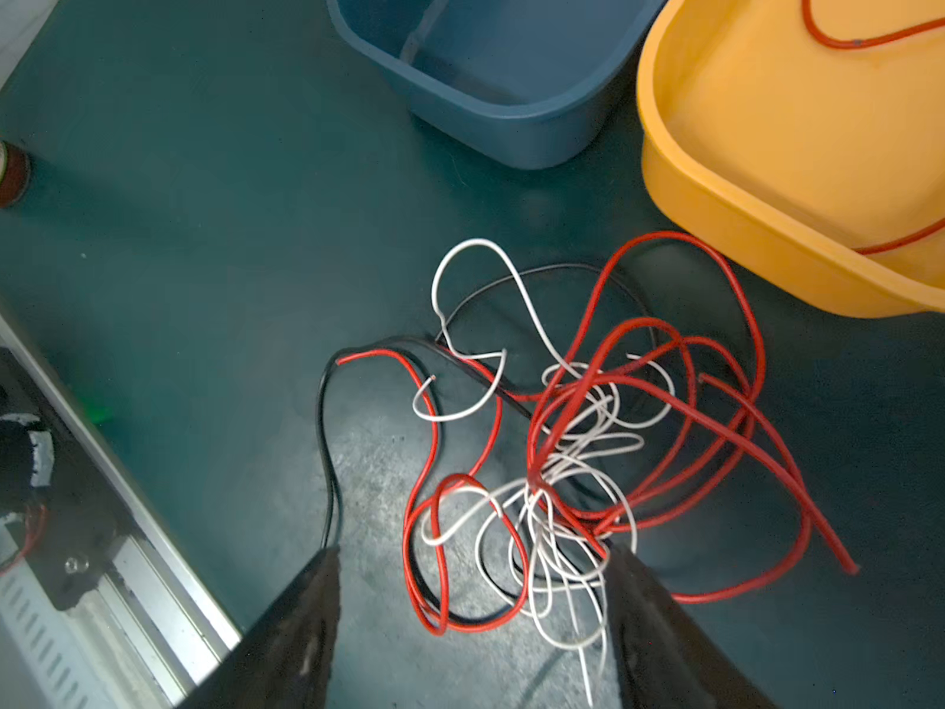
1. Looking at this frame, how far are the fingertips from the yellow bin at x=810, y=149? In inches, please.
9.6 inches.
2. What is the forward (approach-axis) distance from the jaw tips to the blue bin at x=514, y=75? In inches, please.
8.8 inches.
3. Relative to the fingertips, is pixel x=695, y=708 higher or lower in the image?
Lower.
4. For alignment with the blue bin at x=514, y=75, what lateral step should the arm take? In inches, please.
Right: 1.1 inches.
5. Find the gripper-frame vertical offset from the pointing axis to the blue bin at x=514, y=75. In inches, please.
Up: 4.5 inches.
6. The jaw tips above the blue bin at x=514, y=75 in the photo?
No.
